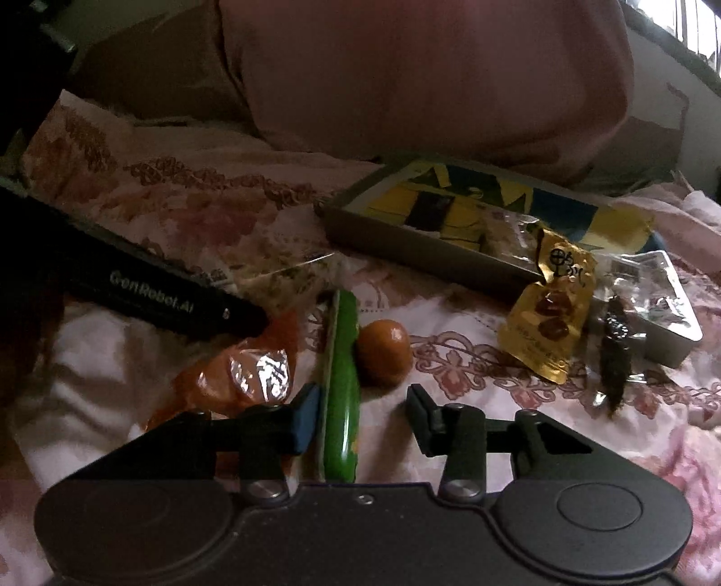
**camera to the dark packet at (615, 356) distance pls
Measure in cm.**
17.2 cm.

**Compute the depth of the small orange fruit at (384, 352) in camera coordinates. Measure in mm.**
165 mm.

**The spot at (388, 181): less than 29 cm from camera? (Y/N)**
N.

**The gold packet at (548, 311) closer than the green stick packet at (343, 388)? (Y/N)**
N.

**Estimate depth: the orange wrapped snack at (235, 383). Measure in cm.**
13.5 cm.

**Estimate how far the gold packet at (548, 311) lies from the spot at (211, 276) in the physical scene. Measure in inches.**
8.2 in.

